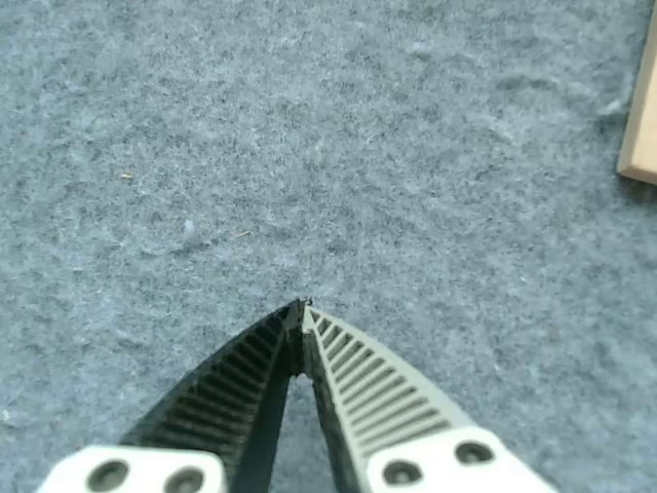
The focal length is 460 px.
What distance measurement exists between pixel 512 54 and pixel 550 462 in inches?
4.53

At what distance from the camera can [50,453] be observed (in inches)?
5.51

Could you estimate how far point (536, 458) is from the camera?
126 mm

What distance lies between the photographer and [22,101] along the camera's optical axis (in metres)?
0.152

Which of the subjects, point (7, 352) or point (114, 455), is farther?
point (7, 352)

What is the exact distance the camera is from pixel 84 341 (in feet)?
0.466

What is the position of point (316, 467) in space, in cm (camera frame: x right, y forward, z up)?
(-0.3, 13.1, -6.2)

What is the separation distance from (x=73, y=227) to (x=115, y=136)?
0.104 ft

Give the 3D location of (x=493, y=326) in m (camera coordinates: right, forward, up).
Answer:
(0.046, 0.130, -0.022)

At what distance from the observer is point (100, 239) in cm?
14.5

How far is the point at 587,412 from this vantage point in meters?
0.125

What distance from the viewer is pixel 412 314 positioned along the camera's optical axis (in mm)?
132

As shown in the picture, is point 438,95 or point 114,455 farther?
point 438,95

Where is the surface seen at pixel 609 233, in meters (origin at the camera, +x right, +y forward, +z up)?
(0.078, 0.129, 0.004)

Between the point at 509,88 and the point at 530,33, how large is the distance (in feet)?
0.058

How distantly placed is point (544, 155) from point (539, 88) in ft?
0.065

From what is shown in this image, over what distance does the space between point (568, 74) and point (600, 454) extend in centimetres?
10.6

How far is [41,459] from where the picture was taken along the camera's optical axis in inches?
5.52

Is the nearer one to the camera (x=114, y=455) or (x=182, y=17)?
(x=114, y=455)

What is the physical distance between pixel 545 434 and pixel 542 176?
7.1 cm

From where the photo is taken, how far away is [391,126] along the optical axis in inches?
5.44
